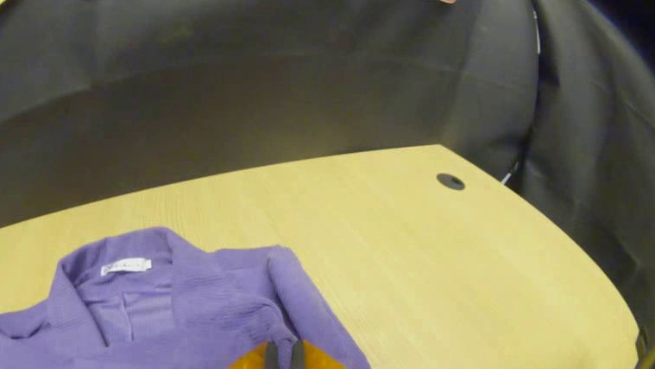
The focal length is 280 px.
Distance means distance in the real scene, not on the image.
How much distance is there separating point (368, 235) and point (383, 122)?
267 millimetres

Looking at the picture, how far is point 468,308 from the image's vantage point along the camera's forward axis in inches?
8.76

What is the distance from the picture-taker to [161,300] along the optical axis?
0.181 metres

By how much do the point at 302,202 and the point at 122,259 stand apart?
224 millimetres

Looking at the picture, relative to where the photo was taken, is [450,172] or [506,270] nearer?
[506,270]

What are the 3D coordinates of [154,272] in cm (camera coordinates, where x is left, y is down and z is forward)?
(15.5, 8.8, 20.2)

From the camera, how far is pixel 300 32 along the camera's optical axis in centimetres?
32.5

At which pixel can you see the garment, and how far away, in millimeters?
(137, 336), 145 millimeters

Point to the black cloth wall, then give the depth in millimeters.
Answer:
(215, 103), 341 millimeters

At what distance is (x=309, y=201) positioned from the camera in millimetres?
346

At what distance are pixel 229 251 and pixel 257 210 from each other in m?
0.089

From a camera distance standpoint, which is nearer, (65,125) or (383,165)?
(65,125)

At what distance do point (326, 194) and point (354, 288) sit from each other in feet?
0.530

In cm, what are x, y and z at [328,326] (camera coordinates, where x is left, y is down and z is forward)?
(-0.4, 10.5, 16.1)

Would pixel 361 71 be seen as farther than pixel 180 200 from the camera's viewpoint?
Yes

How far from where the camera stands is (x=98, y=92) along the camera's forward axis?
0.248 m

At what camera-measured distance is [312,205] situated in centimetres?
34.1

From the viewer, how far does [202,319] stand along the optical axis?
0.537 feet

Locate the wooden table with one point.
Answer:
[422, 276]

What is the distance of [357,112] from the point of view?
1.468ft
